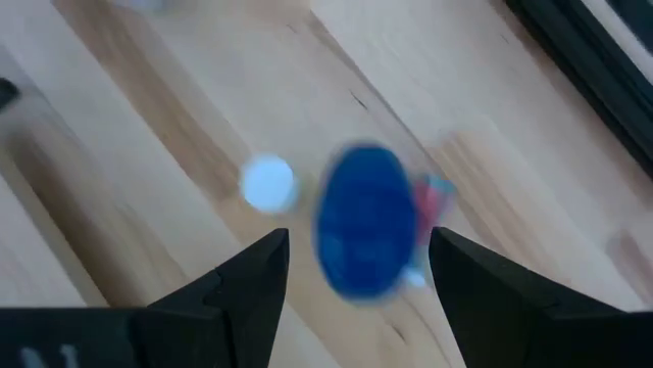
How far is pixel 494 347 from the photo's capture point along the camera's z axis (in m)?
0.072

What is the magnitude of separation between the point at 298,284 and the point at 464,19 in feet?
0.645

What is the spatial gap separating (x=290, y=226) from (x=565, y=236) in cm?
17.3

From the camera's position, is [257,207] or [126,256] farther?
[126,256]

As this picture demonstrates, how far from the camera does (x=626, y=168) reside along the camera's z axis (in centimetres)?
20.0

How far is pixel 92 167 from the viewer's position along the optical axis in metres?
0.221

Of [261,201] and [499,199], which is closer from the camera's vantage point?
[261,201]

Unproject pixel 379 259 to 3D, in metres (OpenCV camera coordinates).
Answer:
(0.018, 0.026, 0.119)

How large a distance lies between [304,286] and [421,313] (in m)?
0.077

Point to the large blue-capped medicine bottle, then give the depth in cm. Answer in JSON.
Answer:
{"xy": [367, 223], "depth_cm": 12.0}

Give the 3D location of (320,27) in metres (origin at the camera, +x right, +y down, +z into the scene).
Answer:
(-0.006, -0.101, 0.209)

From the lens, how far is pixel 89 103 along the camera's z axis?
0.723ft

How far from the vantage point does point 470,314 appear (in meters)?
0.081

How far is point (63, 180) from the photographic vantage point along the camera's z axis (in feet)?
0.730

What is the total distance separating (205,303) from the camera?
6.0 cm

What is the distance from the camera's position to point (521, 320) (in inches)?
2.49

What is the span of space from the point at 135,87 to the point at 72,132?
0.053 m
